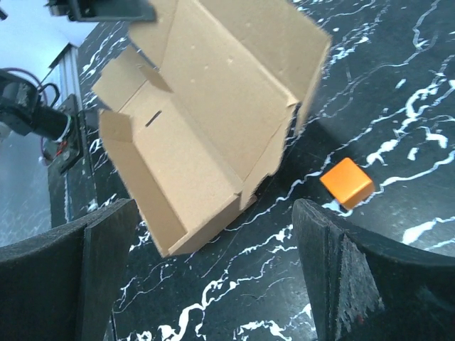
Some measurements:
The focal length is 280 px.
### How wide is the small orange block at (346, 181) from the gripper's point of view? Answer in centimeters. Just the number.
3.7

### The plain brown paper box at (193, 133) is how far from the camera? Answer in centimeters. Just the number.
36.0

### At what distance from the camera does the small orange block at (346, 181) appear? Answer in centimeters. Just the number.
22.1

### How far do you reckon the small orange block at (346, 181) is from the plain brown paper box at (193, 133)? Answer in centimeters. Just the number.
20.4

